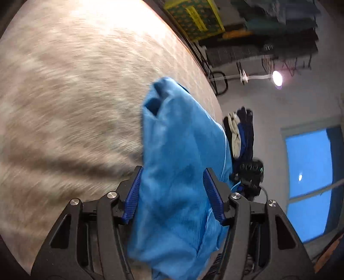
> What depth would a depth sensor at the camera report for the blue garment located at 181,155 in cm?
15.5 cm or so.
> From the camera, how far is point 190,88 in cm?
Estimated at 28.8 cm.
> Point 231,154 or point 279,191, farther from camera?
Point 279,191 is further.
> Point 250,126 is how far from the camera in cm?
That's 58.3 cm.
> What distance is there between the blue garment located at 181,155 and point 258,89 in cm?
Somewhere around 187.4 cm.
